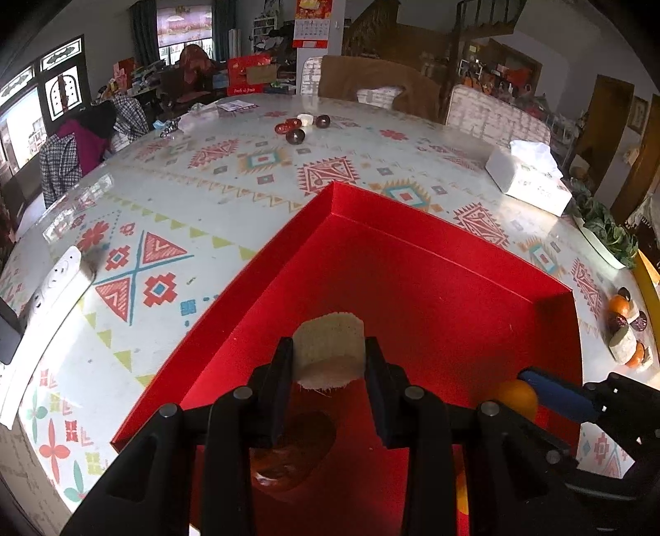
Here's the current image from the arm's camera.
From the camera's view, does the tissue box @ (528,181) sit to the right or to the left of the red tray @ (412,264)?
right
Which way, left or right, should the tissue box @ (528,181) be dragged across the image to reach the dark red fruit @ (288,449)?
left
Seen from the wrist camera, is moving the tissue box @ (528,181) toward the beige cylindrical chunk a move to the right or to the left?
left
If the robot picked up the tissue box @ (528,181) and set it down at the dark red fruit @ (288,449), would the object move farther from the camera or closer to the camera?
closer
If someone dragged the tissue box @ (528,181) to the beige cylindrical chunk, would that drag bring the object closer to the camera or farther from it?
closer
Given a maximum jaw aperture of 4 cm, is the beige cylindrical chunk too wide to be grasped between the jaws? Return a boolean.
false
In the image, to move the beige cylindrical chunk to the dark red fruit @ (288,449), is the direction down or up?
down
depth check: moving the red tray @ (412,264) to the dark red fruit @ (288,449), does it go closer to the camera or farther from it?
closer
